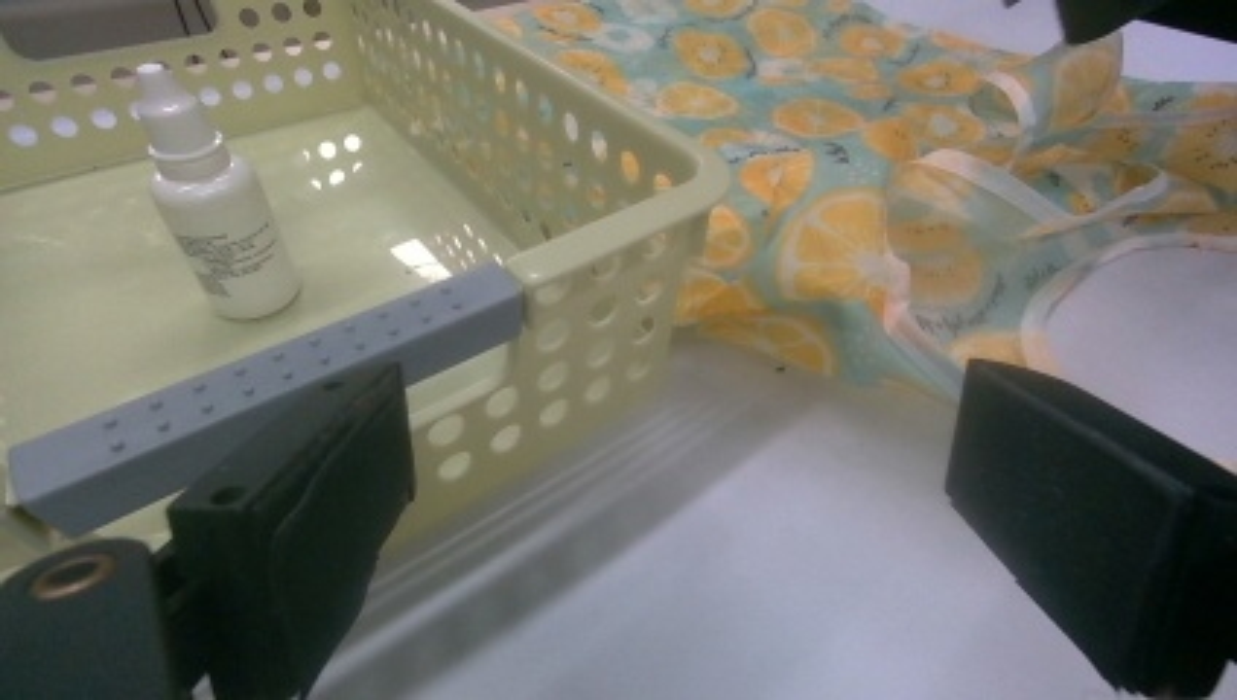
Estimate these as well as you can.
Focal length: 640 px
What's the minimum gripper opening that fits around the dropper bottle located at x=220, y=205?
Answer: 0.030 m
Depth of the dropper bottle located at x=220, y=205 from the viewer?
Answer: 0.198 m
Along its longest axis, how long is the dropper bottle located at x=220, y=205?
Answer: 0.083 m
